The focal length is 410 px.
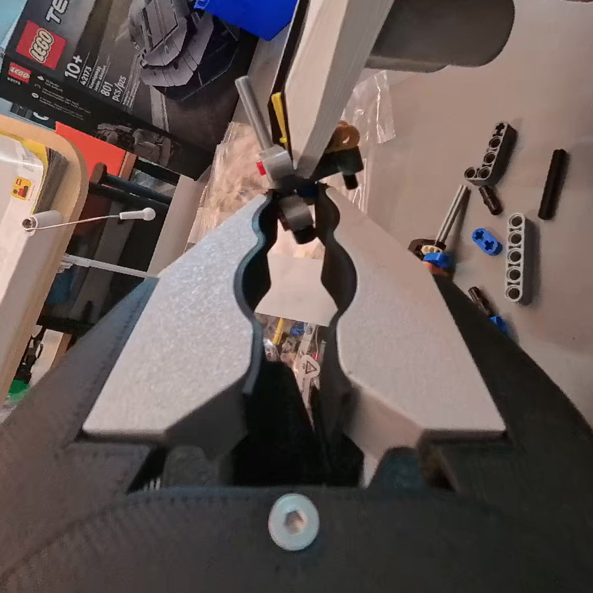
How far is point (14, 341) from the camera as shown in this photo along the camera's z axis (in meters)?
0.341

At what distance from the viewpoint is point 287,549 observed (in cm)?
5.5

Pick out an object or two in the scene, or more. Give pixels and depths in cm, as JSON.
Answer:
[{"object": "grey axle assembly", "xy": [288, 192], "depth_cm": 12.9}]

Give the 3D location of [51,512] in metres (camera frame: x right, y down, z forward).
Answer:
(-0.032, 0.027, 0.059)

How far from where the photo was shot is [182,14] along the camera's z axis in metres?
0.491

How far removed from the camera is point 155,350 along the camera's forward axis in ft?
0.258

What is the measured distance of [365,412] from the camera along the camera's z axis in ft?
0.235

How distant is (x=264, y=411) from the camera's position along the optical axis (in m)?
0.130

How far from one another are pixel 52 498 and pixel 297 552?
0.034 meters

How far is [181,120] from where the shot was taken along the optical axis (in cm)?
51.8

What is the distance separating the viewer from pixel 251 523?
0.054 metres

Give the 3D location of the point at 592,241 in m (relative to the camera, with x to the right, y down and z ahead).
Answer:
(0.114, -0.023, 0.155)
